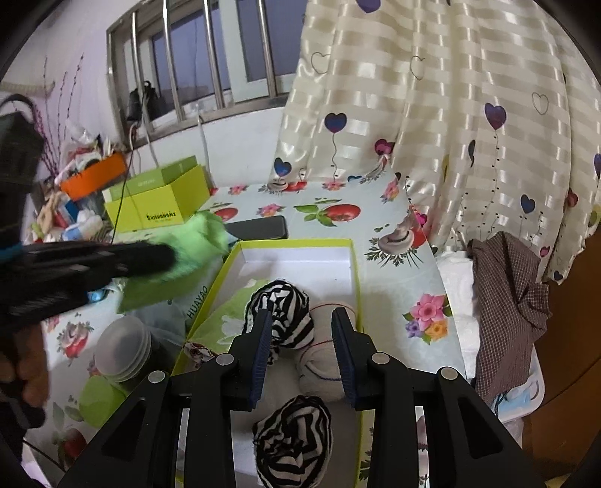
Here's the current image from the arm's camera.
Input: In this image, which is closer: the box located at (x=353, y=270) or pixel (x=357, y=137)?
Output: The box located at (x=353, y=270).
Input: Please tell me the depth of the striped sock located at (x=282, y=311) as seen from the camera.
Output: 16.8 cm.
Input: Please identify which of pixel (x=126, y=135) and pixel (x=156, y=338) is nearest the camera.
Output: Pixel (x=156, y=338).
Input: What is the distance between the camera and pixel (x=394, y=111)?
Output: 35.8 cm.
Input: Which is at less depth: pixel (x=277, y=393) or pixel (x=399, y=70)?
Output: Pixel (x=277, y=393).
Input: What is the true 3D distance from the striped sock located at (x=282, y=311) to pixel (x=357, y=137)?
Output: 40.1 cm.
